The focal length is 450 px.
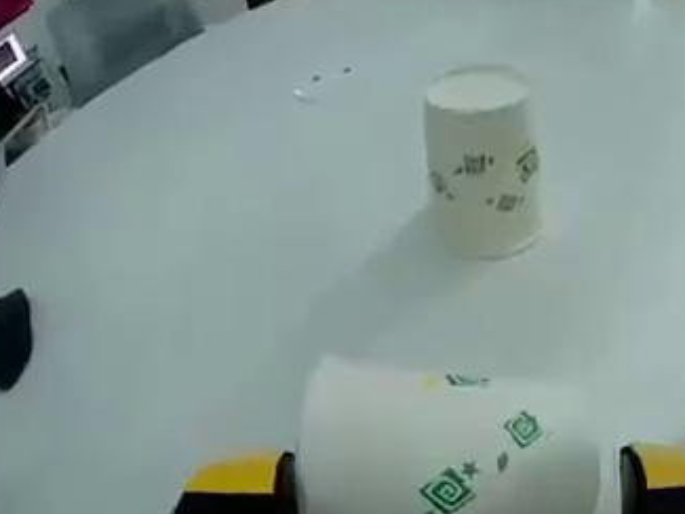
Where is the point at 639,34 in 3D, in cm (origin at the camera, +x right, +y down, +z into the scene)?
(32.4, -26.0, 37.9)

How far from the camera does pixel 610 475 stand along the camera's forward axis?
0.444 feet

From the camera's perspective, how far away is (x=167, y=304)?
0.928ft

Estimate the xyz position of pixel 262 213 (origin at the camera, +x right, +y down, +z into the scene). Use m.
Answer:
(-0.058, -0.030, 0.317)

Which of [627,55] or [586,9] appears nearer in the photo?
[627,55]

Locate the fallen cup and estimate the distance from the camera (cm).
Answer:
[445,458], 10.2 cm

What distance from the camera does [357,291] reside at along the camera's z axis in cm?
24.1

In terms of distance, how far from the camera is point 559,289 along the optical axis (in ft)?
0.659

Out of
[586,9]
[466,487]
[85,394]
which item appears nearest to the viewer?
[466,487]

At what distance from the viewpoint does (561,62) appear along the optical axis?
14.30 inches

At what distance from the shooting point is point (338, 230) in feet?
0.916

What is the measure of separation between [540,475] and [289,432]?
0.409ft

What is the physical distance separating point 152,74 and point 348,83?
1.731ft

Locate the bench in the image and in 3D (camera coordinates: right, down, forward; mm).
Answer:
(194, 247), at (-109, -6, 315)

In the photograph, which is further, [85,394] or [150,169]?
[150,169]

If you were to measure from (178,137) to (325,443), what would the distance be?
441mm

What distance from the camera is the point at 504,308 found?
0.205 m

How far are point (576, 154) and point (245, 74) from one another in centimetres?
44.2

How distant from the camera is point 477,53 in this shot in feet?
1.359
